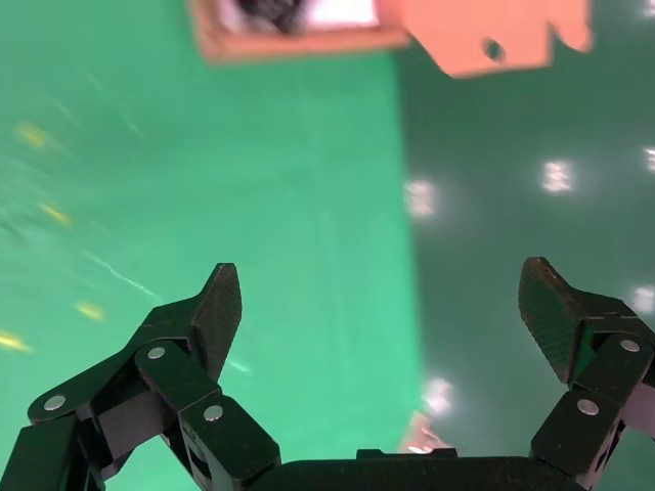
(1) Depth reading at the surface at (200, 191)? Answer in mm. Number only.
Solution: 381
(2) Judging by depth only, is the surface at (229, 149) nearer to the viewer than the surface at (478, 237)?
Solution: Yes.
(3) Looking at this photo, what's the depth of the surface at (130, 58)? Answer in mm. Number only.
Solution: 357
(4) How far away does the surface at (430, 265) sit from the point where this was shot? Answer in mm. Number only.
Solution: 479
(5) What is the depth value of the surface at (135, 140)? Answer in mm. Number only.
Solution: 361
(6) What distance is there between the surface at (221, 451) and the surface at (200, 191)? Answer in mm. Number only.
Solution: 329
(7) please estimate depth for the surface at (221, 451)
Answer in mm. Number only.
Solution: 74
